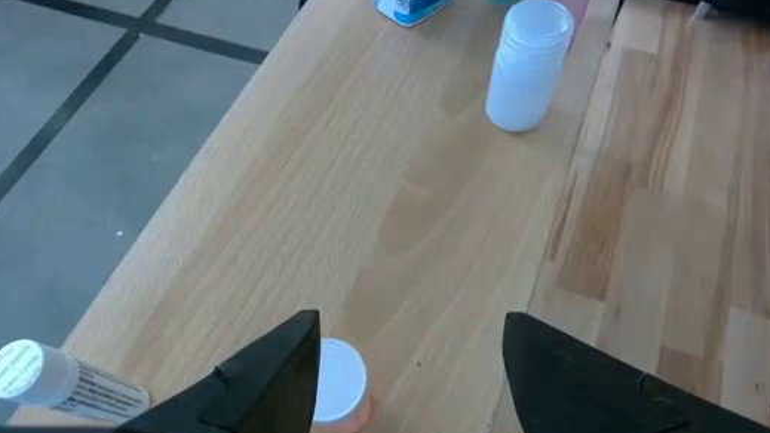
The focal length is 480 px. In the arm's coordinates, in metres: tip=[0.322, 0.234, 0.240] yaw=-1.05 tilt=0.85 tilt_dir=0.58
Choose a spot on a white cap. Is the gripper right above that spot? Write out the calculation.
White cap: pixel (341, 371)
Spot straight below the gripper: (421, 417)
Gap right in the image ≈ -0.025 m
Gap up in the image ≈ 0.004 m
Image right, in the arm's axes = (cos(yaw), sin(yaw)) = (cos(-1.05), sin(-1.05)) = (0.498, -0.867)
Image up, in the arm's axes = (-sin(yaw), cos(yaw)) = (0.867, 0.498)
Move = gap right × image right + gap up × image up = -0.025 × (0.498, -0.867) + 0.004 × (0.867, 0.498) = (-0.009, 0.024) m
Goal = tip + move = (0.322, 0.234) + (-0.009, 0.024) = (0.313, 0.258) m
Length of the move = √((-0.009)² + 0.024²) = 0.026 m
Lined up (within 0.02 m)? 0.026 ≥ 0.02, so no
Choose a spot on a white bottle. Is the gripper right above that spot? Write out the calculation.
White bottle: pixel (540, 22)
Spot straight below the gripper: (421, 417)
Gap right in the image ≈ 0.064 m
Gap up in the image ≈ 0.167 m
Image right, in the arm's axes = (cos(yaw), sin(yaw)) = (cos(-1.05), sin(-1.05)) = (0.498, -0.867)
Image up, in the arm's axes = (-sin(yaw), cos(yaw)) = (0.867, 0.498)
Move = gap right × image right + gap up × image up = 0.064 × (0.498, -0.867) + 0.167 × (0.867, 0.498) = (0.177, 0.028) m
Goal = tip + move = (0.322, 0.234) + (0.177, 0.028) = (0.499, 0.262) m
Length of the move = √(0.177² + 0.028²) = 0.179 m
Lined up (within 0.02 m)? 0.179 ≥ 0.02, so no
